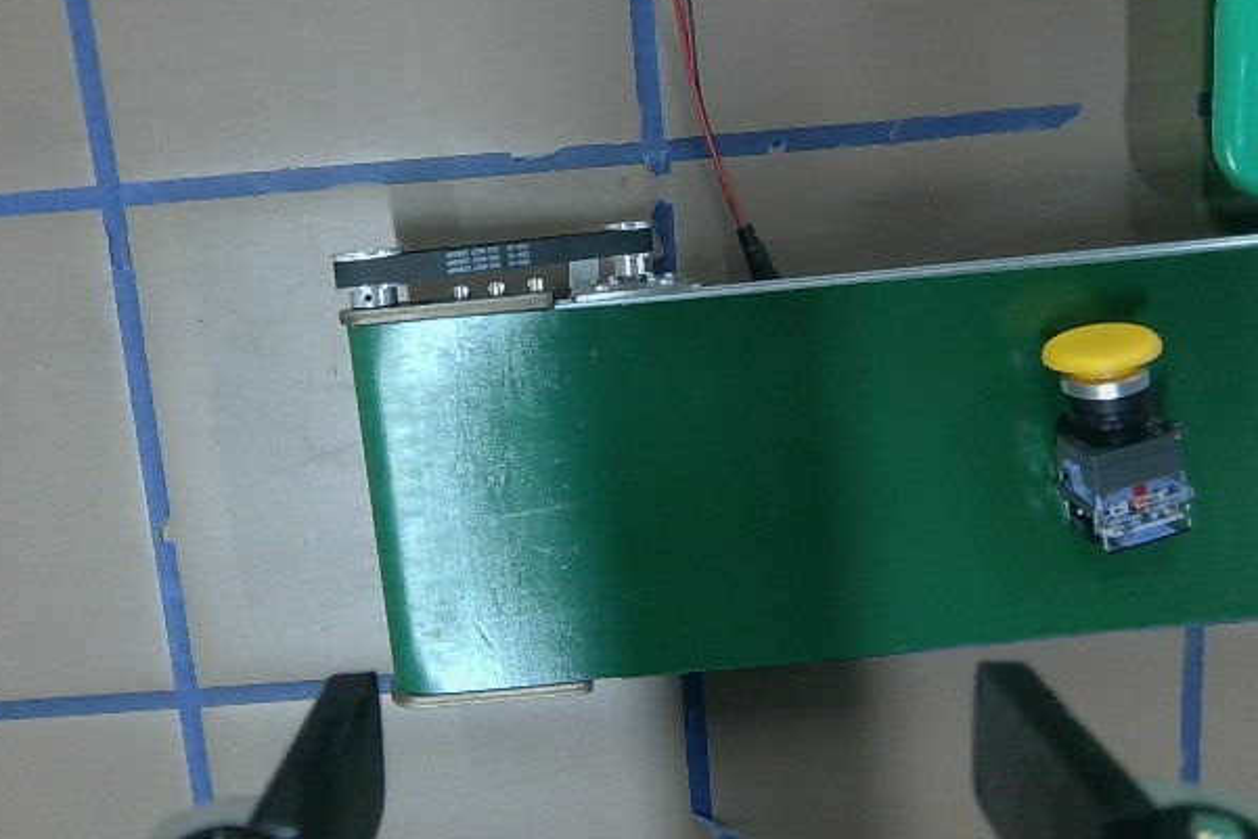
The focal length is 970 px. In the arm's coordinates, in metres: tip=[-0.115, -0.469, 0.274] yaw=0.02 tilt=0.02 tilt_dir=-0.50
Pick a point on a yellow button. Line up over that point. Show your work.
Yellow button: at (1102, 352)
Going straight down, the gripper lands at: (623, 426)
Error right in the image ≈ 0.172 m
Error up in the image ≈ 0.026 m
Image right, in the arm's axes = (cos(yaw), sin(yaw)) = (cos(0.02), sin(0.02)) = (1.000, 0.020)
Image up, in the arm's axes = (-sin(yaw), cos(yaw)) = (-0.020, 1.000)
Move = error right * image right + error up * image up = 0.172 * (1.000, 0.020) + 0.026 * (-0.020, 1.000) = (0.171, 0.029) m
New position = tip + move = (-0.115, -0.469) + (0.171, 0.029) = (0.056, -0.440) m
Length of the move = sqrt(0.171^2 + 0.029^2) = 0.173 m
Lined up already (within 0.02 m)? 0.173 >= 0.02, so no
